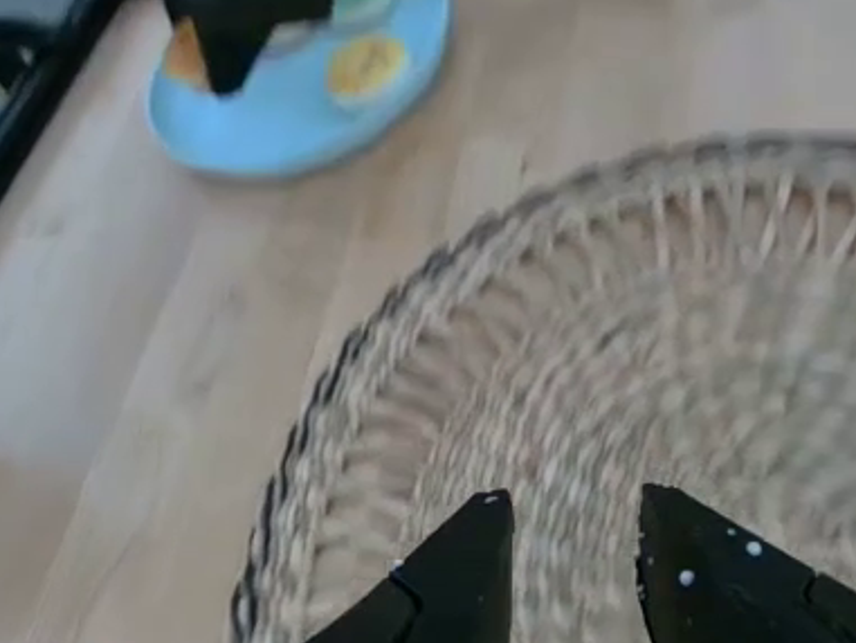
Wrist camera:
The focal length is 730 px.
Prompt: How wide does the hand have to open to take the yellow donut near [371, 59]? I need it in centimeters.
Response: 4.7 cm

